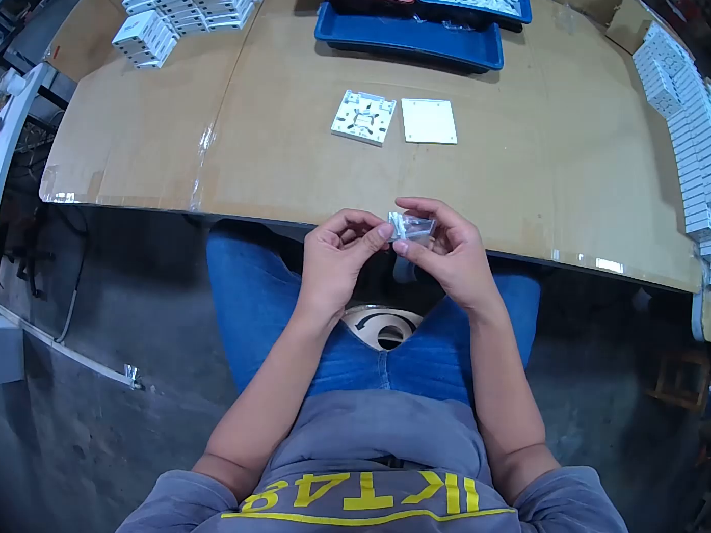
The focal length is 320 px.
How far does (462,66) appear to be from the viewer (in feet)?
1.588

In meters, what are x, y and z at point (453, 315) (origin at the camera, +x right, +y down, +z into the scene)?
(0.171, 0.085, 0.527)

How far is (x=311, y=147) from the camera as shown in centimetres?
47.8

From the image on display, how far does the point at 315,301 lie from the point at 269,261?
269 millimetres

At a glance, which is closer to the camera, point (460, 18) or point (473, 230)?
point (473, 230)

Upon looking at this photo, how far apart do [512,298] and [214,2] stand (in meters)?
0.820

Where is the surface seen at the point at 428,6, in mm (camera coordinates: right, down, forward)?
(163, -530, 468)

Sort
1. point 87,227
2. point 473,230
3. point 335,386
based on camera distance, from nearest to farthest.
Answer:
point 473,230, point 335,386, point 87,227

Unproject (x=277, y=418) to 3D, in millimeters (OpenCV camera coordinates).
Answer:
(-95, 191, 352)

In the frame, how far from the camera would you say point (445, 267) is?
1.069 feet

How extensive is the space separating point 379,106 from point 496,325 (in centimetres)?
38.0

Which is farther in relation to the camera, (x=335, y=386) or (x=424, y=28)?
(x=424, y=28)

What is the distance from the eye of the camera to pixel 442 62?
0.482m

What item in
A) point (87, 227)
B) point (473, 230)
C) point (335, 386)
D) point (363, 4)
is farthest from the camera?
point (87, 227)

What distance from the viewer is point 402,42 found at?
50.1cm

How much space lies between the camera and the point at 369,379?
43.8 cm

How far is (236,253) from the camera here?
0.557 meters

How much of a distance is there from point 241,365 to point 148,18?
733 millimetres

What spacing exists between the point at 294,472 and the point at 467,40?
30.80 inches

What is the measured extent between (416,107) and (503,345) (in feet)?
1.281

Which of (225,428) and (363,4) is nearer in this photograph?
(225,428)

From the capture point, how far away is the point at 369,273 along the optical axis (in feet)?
3.513

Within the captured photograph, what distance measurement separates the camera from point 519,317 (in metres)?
0.477
